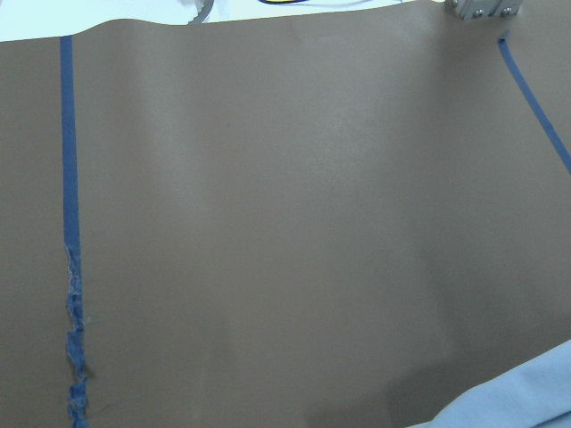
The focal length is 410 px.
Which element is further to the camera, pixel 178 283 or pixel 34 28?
pixel 34 28

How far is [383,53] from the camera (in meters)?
0.384

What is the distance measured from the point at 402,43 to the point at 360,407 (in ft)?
1.049

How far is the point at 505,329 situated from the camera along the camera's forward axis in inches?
11.21

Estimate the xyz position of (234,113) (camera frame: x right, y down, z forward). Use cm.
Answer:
(-4.2, -8.4, 33.9)

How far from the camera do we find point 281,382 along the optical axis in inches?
10.09

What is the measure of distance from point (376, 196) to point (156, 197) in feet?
0.540

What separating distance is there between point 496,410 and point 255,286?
6.47 inches

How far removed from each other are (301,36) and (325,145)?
121mm

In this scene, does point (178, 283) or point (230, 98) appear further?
point (230, 98)

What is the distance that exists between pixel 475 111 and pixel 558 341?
0.649ft

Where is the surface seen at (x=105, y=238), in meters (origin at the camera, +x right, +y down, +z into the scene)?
(-0.123, 0.015, 0.284)

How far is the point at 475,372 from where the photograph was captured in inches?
10.66

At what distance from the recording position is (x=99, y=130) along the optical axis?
319mm

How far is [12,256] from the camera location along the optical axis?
0.272 m

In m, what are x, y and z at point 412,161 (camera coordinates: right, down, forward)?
(0.103, -0.044, 0.336)

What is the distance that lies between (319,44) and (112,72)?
7.20 inches

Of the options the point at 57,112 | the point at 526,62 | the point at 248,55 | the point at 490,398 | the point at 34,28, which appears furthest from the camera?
the point at 34,28

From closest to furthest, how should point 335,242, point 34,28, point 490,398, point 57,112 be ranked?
point 490,398 → point 335,242 → point 57,112 → point 34,28

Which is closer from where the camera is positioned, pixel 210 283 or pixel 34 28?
pixel 210 283

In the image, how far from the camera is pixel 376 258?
0.298 meters

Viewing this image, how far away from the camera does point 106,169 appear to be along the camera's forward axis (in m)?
0.306

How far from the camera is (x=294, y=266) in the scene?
289 millimetres
